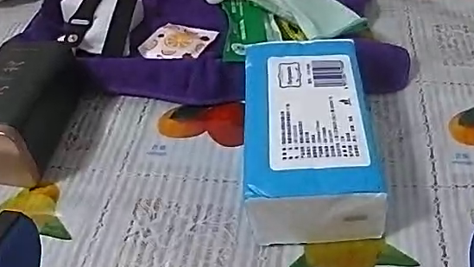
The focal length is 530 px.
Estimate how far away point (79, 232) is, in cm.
36.1
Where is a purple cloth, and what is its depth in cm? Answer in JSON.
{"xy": [204, 78], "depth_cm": 45.0}
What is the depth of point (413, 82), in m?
0.468
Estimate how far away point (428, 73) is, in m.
0.476
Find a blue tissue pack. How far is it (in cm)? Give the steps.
Position in the image: (314, 175)
Edges: (244, 144), (374, 138)
Apparent size = √((374 − 244)² + (144 − 138)²) = 130 px
Real size ≈ 8.5 cm
Depth = focal length × real size / apparent size = 530 × 8.5 / 130 = 34.7 cm
